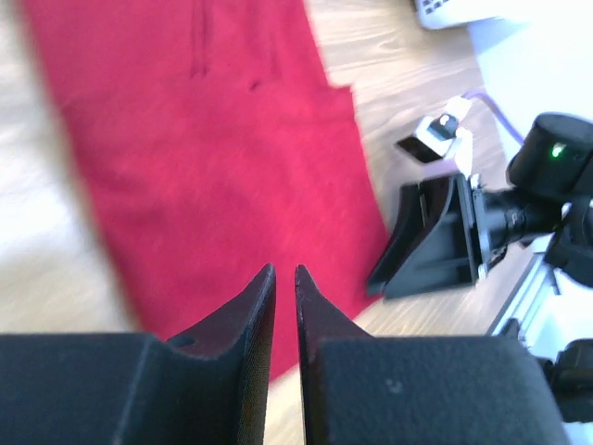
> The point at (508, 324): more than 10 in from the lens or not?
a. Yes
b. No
a. Yes
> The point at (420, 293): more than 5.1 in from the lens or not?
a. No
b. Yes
b. Yes
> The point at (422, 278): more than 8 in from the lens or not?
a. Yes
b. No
a. Yes
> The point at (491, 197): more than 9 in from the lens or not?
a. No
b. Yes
b. Yes
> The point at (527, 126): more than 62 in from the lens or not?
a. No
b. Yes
a. No
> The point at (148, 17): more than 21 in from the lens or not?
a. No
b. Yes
a. No
